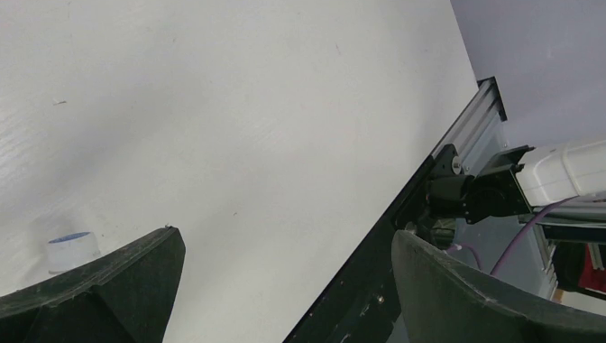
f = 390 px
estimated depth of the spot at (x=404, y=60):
0.570 m.
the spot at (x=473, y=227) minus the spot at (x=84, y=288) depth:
0.603 m.
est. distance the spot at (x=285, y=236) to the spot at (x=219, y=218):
0.081 m.
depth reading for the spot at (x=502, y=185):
0.488 m.
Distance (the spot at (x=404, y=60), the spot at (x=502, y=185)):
0.220 m.
